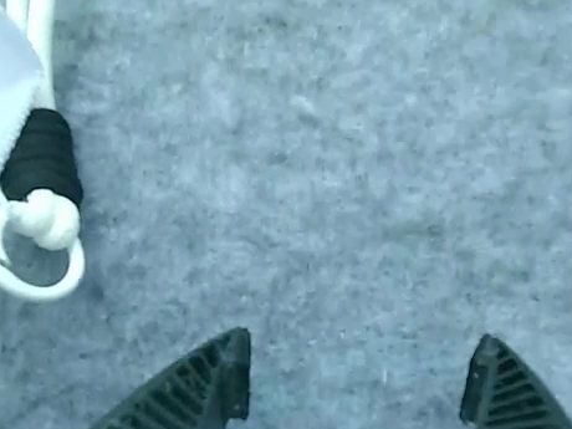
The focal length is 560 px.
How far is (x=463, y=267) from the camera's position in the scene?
0.13 meters

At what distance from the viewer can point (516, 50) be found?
14.0cm

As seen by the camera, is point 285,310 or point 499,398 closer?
point 499,398

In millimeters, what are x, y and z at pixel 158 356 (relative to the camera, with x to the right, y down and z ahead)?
(-32, 36, 140)

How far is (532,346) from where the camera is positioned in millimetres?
127

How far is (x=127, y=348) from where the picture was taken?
0.14 m

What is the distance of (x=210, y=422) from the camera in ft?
0.33

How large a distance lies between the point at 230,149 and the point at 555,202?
80mm

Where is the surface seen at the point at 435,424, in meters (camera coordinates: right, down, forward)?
(0.034, 0.048, 0.126)

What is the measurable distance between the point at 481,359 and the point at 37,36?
13.7 centimetres

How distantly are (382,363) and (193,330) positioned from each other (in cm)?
4.7

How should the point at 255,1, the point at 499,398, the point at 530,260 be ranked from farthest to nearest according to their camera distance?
the point at 255,1
the point at 530,260
the point at 499,398

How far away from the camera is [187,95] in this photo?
152mm

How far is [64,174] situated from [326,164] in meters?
0.06

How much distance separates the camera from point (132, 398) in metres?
0.10

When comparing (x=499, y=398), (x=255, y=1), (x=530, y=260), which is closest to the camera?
(x=499, y=398)

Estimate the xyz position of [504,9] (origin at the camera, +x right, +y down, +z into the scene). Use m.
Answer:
(0.054, -0.051, 0.142)

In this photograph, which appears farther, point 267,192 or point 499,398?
point 267,192

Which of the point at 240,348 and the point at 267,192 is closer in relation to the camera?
the point at 240,348

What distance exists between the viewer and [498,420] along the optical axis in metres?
0.10

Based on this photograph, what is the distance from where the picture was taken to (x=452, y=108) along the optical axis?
0.14 m

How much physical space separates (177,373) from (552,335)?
0.276ft

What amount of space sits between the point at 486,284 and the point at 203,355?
0.07m
